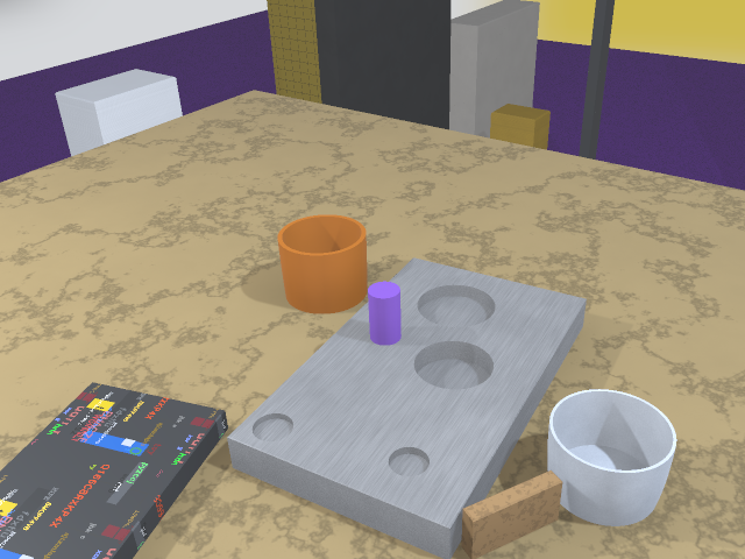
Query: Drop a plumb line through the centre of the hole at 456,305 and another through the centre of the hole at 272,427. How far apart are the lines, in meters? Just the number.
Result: 0.158
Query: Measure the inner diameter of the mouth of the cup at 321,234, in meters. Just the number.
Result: 0.057
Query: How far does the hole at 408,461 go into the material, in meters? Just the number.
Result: 0.005
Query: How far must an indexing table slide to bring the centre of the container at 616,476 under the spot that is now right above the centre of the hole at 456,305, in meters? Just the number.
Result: 0.154
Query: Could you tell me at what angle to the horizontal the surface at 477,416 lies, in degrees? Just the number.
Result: 0
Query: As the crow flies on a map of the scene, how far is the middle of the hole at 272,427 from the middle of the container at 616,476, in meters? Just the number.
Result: 0.174
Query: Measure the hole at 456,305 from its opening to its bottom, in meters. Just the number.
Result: 0.009
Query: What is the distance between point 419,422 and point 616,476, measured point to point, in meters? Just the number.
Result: 0.105
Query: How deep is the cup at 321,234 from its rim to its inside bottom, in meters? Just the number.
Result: 0.046
